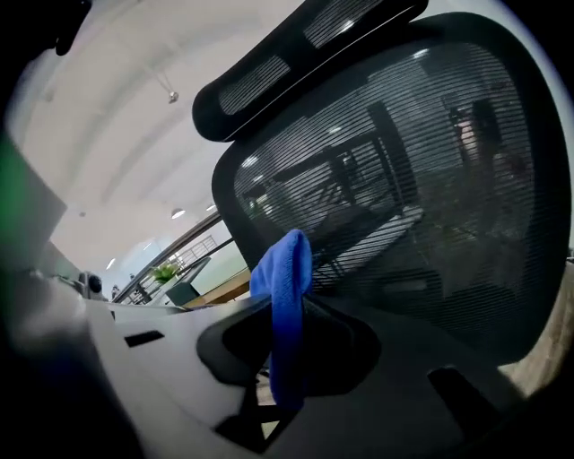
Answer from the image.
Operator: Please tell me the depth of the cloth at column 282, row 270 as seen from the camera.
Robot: 9.1 centimeters from the camera.
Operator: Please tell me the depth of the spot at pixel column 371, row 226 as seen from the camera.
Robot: 12.5 centimeters from the camera.
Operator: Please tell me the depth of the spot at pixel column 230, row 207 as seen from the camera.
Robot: 22.9 centimeters from the camera.
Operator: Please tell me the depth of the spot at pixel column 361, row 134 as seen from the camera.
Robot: 10.6 centimeters from the camera.
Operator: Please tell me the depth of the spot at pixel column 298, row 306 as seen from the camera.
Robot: 8.3 centimeters from the camera.
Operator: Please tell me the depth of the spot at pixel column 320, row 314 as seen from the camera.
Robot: 7.1 centimeters from the camera.
